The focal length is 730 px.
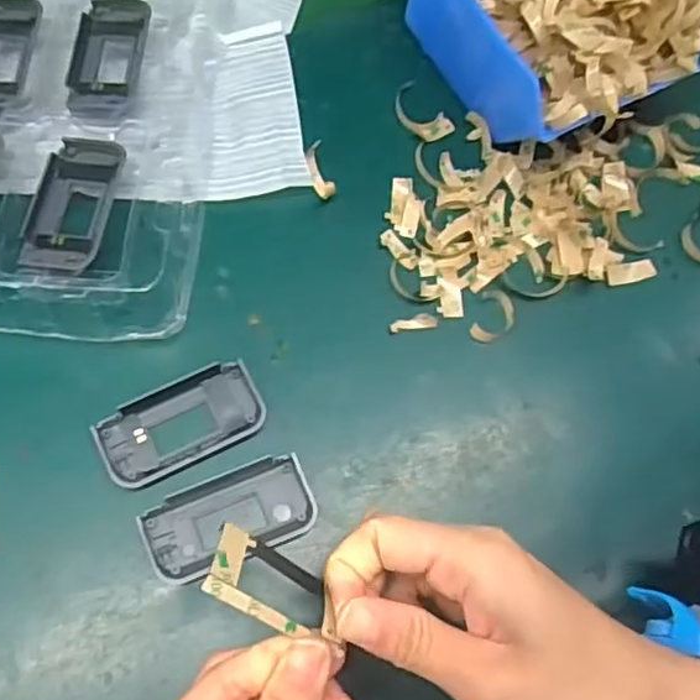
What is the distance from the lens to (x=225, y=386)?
13.43 inches

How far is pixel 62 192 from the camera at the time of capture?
1.151 feet

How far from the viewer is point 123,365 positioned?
343 mm

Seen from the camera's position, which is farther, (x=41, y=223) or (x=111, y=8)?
(x=111, y=8)

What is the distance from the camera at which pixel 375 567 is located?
0.867 feet

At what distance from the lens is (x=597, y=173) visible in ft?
1.349

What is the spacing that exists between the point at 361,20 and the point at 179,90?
0.120 meters

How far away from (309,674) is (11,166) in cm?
27.6

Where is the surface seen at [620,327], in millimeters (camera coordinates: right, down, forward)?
(136, -11, 386)

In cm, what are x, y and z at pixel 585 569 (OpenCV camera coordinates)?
(10.6, 10.0, 33.6)

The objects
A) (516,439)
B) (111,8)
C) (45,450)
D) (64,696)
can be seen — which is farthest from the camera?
(111,8)

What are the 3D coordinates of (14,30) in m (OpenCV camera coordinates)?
(-0.186, -0.176, 0.400)

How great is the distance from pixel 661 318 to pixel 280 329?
19.5 cm

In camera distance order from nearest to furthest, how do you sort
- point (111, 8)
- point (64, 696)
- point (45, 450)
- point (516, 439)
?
point (64, 696)
point (45, 450)
point (516, 439)
point (111, 8)

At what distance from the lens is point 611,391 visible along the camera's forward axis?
1.221 feet

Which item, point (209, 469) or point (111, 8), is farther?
point (111, 8)

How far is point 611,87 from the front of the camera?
375mm

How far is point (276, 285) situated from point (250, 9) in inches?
6.97

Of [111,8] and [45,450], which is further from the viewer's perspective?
[111,8]

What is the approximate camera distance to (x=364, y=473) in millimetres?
341

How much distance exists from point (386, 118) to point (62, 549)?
0.277 m

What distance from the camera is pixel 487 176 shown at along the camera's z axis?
40.2cm

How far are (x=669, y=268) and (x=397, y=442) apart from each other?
17.4cm
